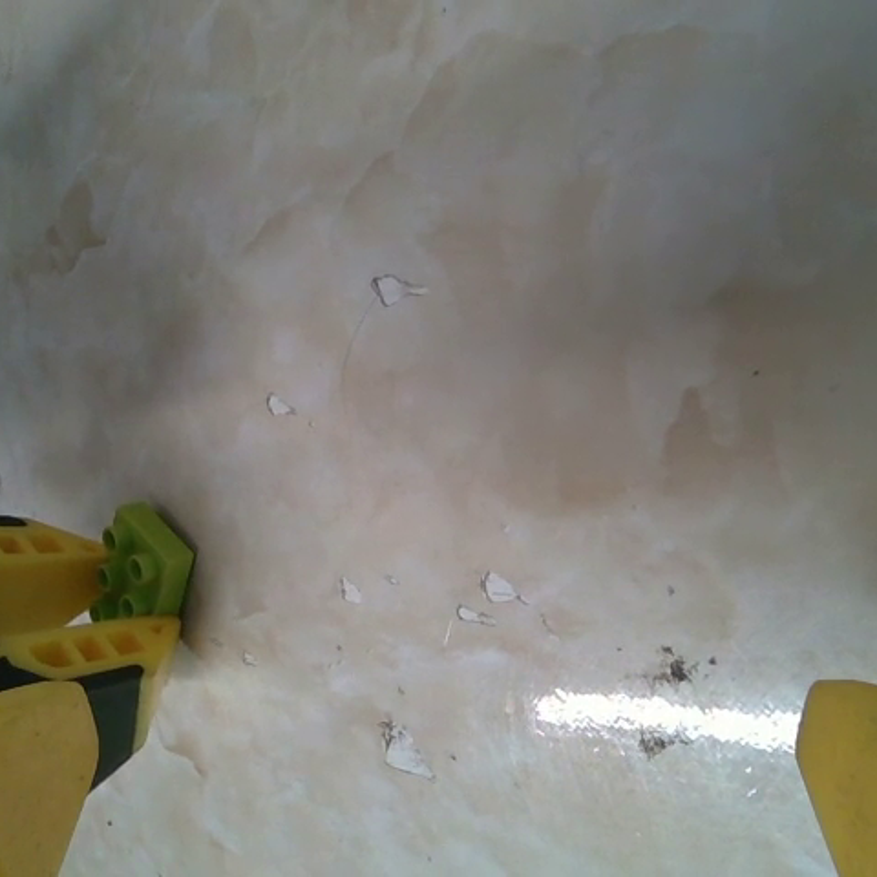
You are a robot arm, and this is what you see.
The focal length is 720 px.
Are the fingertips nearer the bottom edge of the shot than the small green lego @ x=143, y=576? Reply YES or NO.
YES
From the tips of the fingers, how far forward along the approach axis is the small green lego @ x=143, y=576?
About 11.7 cm
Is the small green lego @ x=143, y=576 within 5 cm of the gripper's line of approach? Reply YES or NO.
NO
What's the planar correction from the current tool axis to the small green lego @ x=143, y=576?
Left by 9.5 cm, down by 6.3 cm
